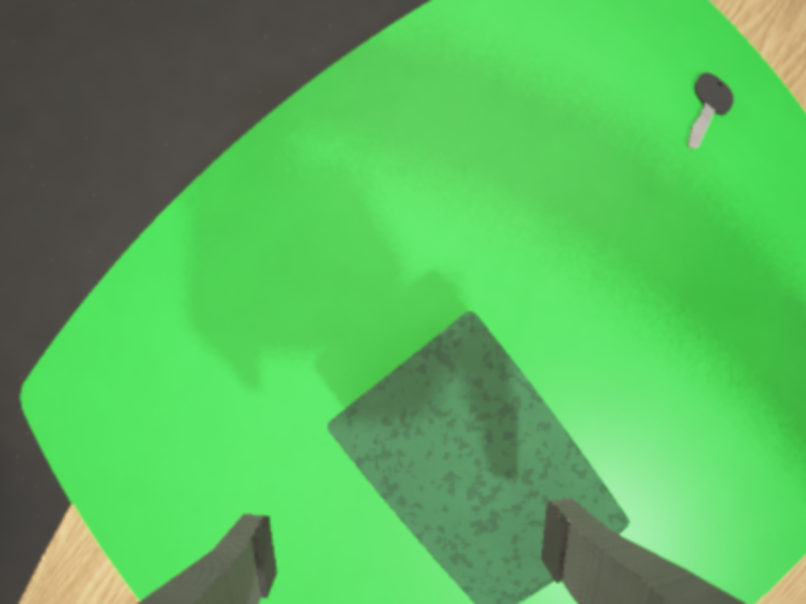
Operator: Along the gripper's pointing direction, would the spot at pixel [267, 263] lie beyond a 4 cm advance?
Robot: yes
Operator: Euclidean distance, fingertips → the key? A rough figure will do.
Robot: 26 cm
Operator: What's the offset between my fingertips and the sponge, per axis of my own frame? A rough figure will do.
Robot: right by 3 cm, up by 1 cm, forward by 4 cm
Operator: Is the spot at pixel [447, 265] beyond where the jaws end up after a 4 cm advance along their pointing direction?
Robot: yes
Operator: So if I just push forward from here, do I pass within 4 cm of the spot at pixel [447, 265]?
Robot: no
